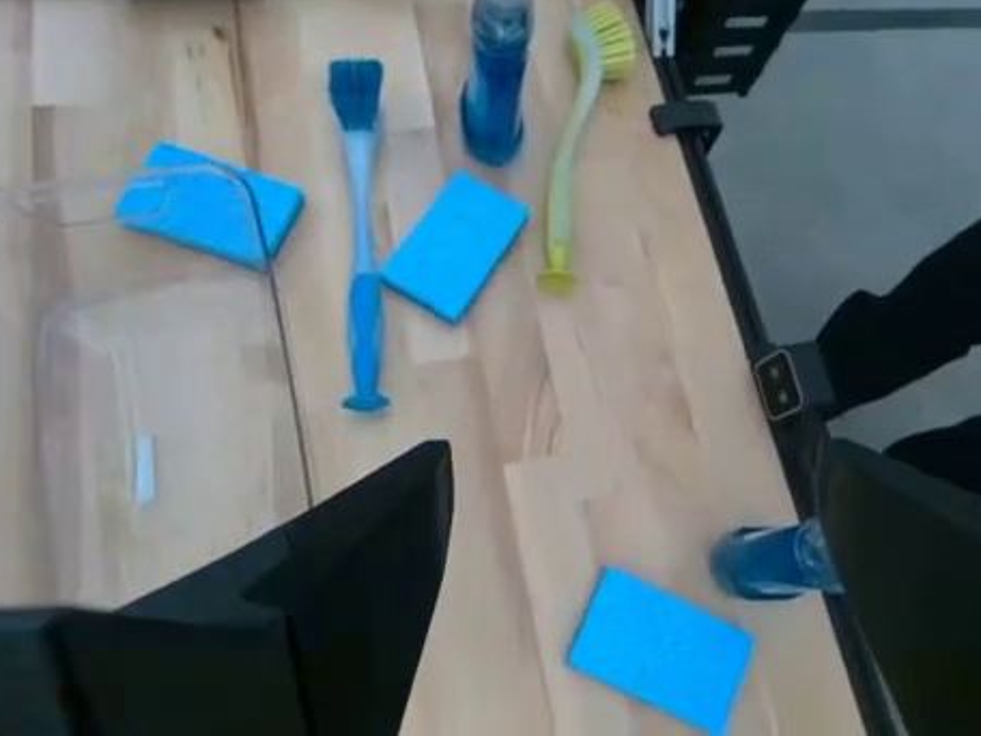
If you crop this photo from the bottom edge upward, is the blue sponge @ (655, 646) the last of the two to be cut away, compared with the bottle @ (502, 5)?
no
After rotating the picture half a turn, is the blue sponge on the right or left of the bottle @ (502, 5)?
left
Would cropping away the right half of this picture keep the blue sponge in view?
no
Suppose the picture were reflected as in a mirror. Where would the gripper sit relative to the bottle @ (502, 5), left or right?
left
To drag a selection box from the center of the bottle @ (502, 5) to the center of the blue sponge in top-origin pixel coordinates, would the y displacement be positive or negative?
positive
